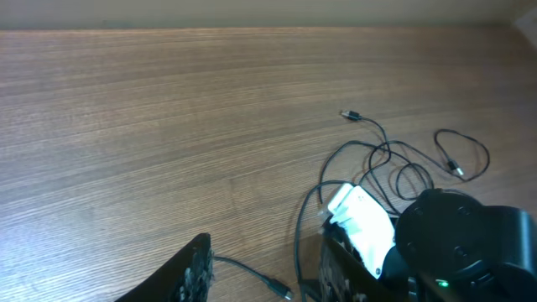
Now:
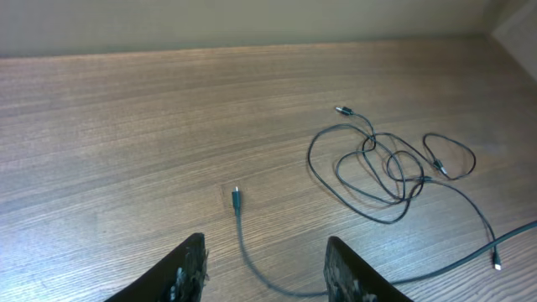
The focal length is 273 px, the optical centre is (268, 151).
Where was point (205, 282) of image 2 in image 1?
[212, 282]
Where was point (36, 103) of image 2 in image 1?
[24, 83]
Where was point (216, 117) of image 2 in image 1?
[224, 105]
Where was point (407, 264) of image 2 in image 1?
hidden
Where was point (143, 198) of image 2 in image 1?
[145, 192]
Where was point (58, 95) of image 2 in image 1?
[49, 74]
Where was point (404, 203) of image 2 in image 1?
hidden
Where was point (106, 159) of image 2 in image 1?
[103, 149]
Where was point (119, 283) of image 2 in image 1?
[118, 286]
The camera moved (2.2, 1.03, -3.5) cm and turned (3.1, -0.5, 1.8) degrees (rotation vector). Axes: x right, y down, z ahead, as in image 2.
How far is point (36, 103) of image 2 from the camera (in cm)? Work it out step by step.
Same point in image 1: (24, 83)
Lens distortion: small
Without the rotation = (24, 83) rotated by (-3.1, 0.5, -1.8) degrees = (29, 106)
Shift in x = 29 - 36 = -7 px, too small to triangulate
Estimated depth ~ 39.5 cm
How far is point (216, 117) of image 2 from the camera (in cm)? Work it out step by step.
Same point in image 1: (224, 105)
Lens distortion: small
Without the rotation = (224, 105) rotated by (-3.1, 0.5, -1.8) degrees = (226, 121)
Shift in x = 226 - 216 = 10 px
Pixels from centre = 226 - 268 = -42 px
Depth = (focal length * move right - pixels from centre * move ahead) / shift = (273 * 2.2 - (-42) * (-3.5)) / 10 = (600.6 - 147) / 10 = 453.6 / 10 = 45.4 cm
